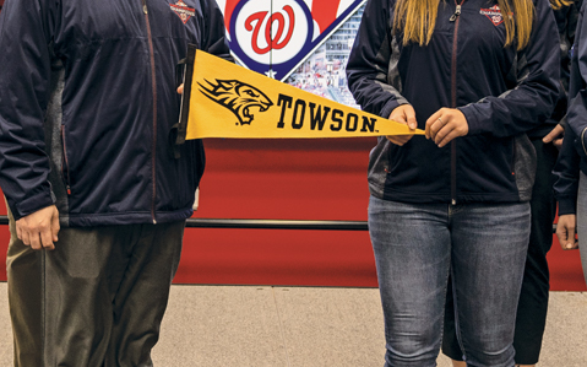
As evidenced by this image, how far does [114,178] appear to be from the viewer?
7.33 ft

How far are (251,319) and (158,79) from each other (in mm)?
1715

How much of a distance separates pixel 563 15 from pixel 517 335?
98 cm

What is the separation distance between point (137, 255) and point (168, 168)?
0.79 ft

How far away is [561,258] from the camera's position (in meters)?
4.45

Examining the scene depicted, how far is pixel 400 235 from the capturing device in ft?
7.78

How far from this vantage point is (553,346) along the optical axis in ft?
11.8

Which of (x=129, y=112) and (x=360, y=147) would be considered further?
(x=360, y=147)

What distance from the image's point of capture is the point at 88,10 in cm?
219

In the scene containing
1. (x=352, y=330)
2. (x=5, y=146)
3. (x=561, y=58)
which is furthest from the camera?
(x=352, y=330)

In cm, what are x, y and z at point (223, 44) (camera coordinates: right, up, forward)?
(-19, 38, 250)

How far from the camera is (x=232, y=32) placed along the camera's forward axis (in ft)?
13.4

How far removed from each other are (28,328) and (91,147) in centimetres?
77

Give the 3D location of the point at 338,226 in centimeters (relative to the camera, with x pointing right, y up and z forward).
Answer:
(19, -18, 405)

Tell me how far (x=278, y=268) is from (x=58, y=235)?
2173 millimetres

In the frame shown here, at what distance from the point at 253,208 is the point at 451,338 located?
4.97ft

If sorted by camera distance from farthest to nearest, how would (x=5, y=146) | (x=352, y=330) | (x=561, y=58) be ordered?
(x=352, y=330)
(x=561, y=58)
(x=5, y=146)

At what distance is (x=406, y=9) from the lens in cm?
236

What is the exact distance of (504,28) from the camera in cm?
234

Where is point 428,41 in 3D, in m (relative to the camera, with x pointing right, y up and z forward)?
(0.33, 0.36, 2.33)

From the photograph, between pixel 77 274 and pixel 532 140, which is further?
pixel 532 140

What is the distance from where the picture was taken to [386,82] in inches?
97.6

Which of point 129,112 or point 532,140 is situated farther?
point 532,140
